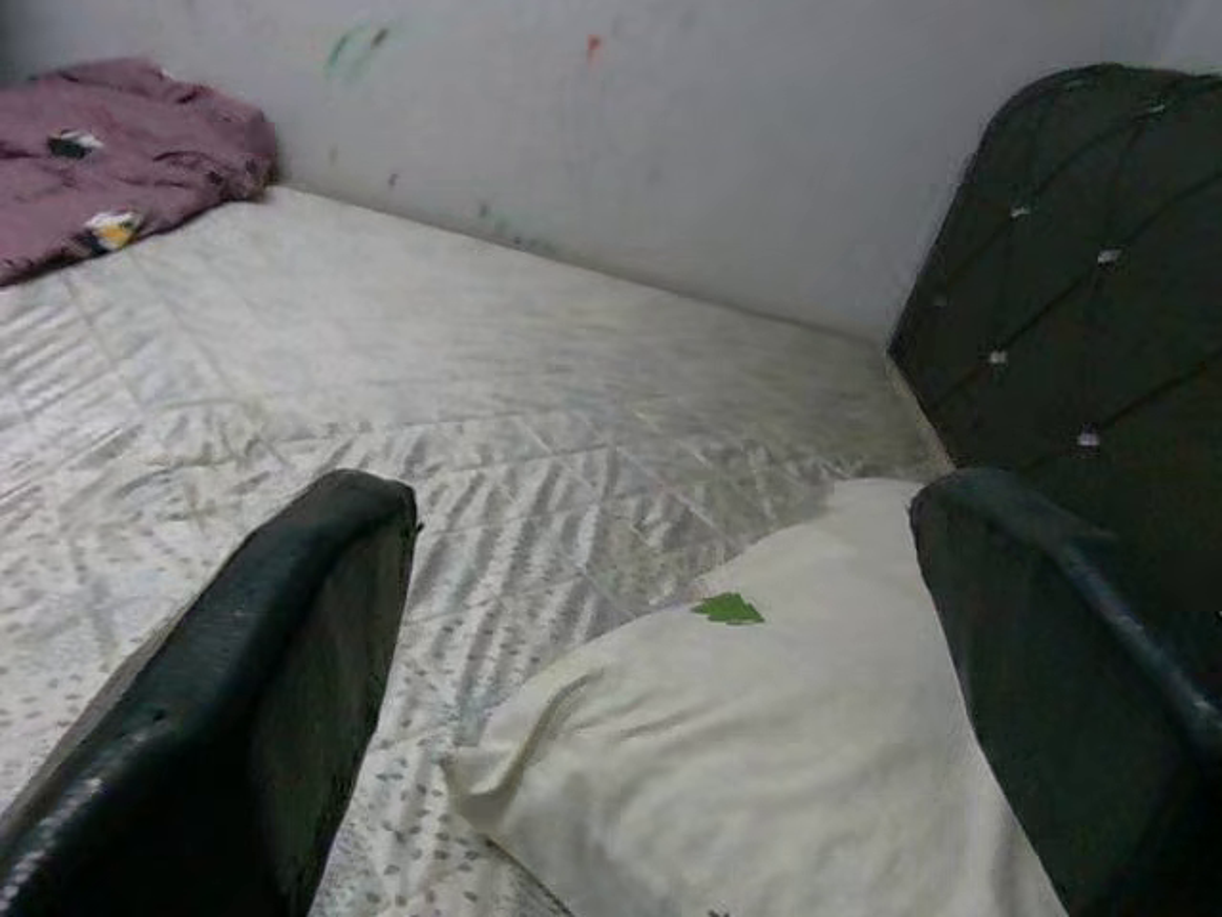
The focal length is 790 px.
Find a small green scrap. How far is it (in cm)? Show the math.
Pixel: (722, 610)
Opposite edges: (694, 609), (755, 609)
Size in pixels = 755 - 694 = 61 px
Real size ≈ 4.1 cm
Distance from the camera = focal length × real size / size in pixels = 790 × 4.1 / 61 = 53.1 cm
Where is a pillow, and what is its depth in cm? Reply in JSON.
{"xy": [757, 753], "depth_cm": 42.1}
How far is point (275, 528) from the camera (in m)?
0.08
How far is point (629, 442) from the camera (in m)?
0.96
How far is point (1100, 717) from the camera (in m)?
0.07
